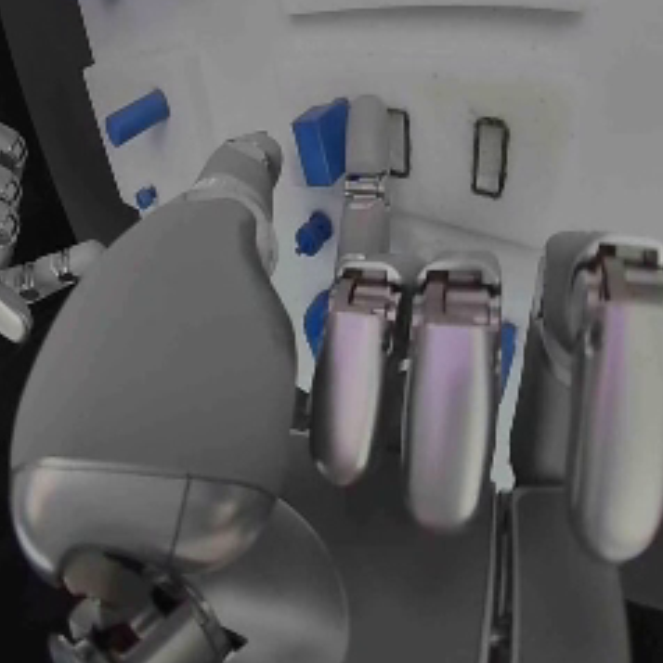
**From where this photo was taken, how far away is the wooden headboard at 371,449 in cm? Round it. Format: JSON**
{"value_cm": null}

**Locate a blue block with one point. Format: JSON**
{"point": [321, 140]}

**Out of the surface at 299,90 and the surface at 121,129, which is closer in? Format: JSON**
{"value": "surface at 299,90"}

